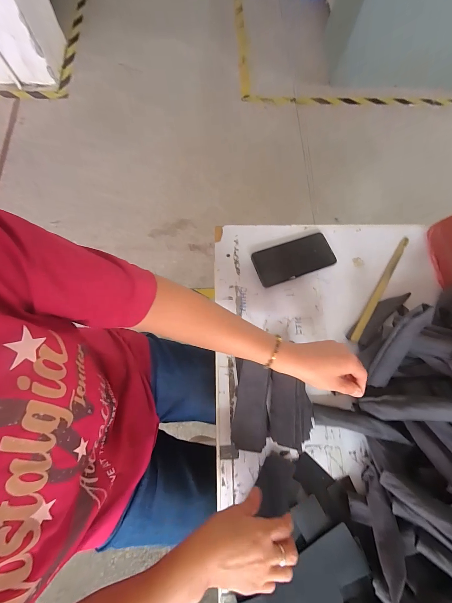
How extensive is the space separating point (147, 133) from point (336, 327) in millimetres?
1866

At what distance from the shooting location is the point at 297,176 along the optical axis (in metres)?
1.469

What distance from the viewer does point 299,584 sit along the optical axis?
0.382 meters

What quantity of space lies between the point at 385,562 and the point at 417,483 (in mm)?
109

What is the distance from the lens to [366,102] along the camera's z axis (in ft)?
5.944

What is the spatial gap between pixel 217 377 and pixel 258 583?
26.3 cm

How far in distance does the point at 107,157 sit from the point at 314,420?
1.854 m

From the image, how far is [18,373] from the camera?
216 millimetres

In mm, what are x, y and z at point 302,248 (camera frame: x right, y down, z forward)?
(155, -109, 541)

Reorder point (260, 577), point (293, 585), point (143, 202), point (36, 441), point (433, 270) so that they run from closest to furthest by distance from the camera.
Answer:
point (36, 441) < point (260, 577) < point (293, 585) < point (433, 270) < point (143, 202)

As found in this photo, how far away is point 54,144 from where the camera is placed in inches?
65.40

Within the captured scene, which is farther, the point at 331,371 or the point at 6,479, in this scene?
the point at 331,371

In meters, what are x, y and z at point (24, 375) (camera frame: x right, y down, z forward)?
(-0.168, 0.062, 0.221)

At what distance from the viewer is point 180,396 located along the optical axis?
0.517 meters

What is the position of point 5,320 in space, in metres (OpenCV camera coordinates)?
(-0.176, 0.015, 0.211)

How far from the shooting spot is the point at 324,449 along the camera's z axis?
45.0 cm

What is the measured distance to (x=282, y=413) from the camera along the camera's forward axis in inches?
17.55

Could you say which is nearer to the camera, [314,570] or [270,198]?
[314,570]

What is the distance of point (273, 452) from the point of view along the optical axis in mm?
443

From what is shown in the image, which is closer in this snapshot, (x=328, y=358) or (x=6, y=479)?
(x=6, y=479)

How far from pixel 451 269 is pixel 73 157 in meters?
1.984

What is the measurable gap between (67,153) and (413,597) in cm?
222.1

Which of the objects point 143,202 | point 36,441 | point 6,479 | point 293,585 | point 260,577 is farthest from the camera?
point 143,202
